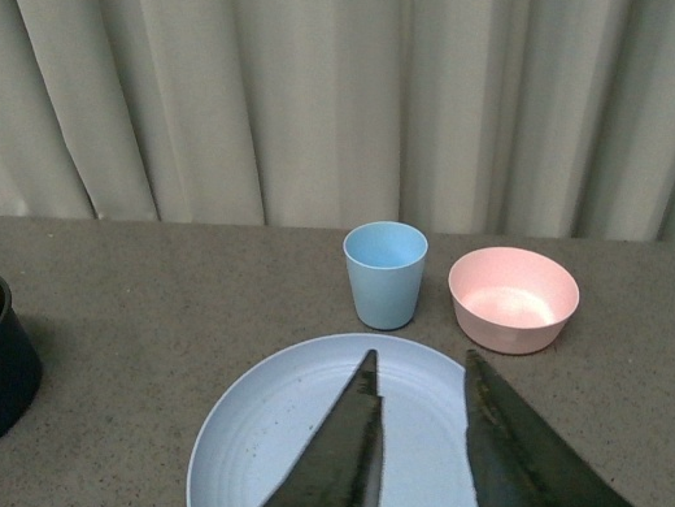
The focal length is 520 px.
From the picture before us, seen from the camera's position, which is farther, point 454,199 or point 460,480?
point 454,199

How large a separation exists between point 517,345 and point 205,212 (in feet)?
1.360

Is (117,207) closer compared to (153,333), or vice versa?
(153,333)

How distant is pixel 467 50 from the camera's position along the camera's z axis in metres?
0.521

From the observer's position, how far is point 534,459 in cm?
6.9

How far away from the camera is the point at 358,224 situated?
65.0 centimetres

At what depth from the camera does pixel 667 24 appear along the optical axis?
19.34 inches

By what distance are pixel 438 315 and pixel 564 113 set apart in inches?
10.38

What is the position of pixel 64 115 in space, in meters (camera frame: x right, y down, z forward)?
(-0.307, -0.156, 0.594)

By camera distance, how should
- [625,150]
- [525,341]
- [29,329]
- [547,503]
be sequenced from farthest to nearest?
1. [625,150]
2. [29,329]
3. [525,341]
4. [547,503]

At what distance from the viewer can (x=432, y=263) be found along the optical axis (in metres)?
0.589

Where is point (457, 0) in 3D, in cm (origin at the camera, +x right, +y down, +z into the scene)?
(11.8, -24.9, 49.8)

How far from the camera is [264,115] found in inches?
23.31

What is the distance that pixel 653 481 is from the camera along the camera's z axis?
356mm

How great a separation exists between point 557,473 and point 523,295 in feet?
1.580

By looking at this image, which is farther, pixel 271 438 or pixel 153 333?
pixel 153 333

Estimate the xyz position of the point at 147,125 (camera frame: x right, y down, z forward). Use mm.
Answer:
(-226, -152, 625)

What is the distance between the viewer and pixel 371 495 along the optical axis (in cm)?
7.8

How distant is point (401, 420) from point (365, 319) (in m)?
0.120

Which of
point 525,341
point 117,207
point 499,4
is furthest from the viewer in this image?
point 117,207

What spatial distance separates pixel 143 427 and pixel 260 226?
1.002ft

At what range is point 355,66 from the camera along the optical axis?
532 mm

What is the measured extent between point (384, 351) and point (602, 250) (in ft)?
1.064
